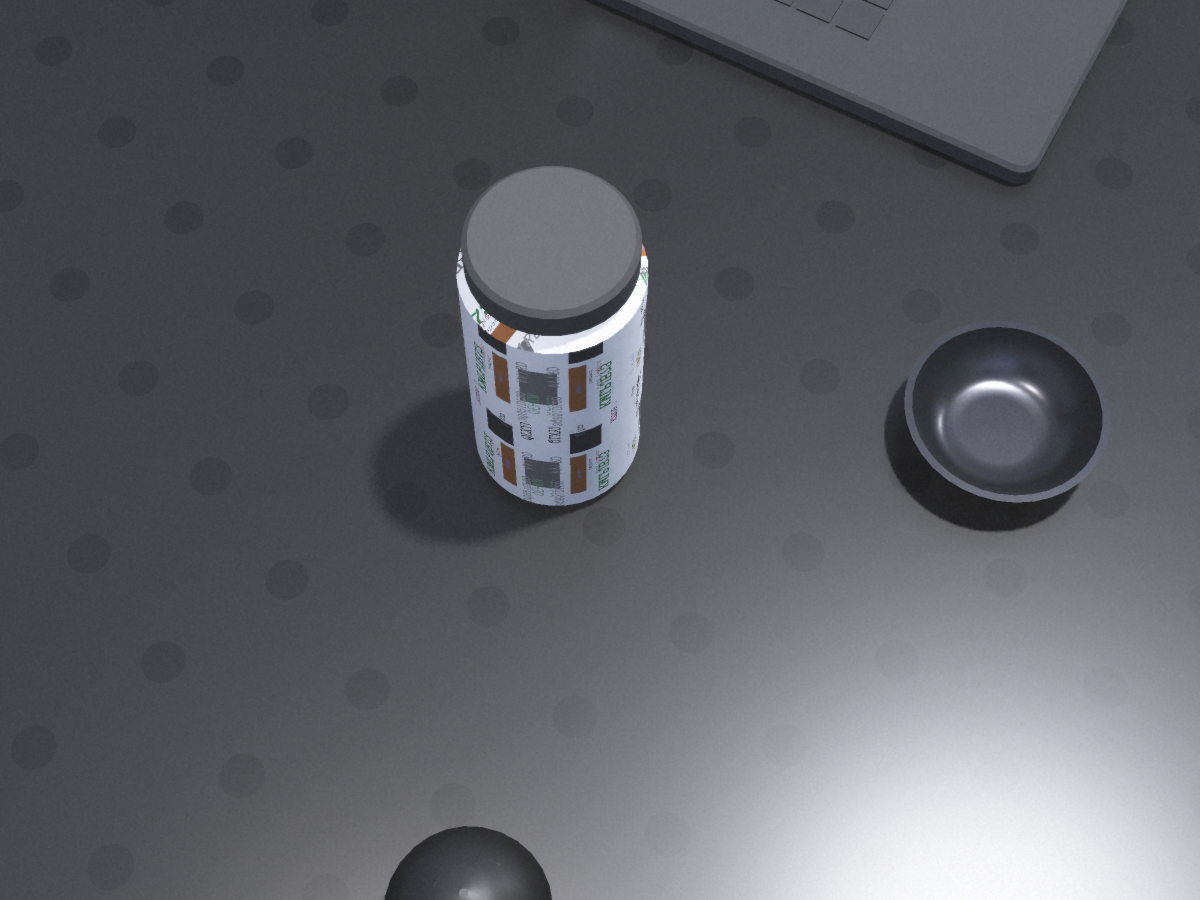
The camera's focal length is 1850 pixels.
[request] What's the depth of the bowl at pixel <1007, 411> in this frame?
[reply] Approximately 73.2 centimeters
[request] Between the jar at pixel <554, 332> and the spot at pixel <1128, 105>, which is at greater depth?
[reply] The spot at pixel <1128, 105>
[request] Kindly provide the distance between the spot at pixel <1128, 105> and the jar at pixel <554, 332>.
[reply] Approximately 33.9 centimeters
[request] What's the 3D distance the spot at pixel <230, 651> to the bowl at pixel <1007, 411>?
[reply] Approximately 31.5 centimeters
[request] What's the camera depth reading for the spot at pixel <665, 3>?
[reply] Approximately 81.2 centimeters
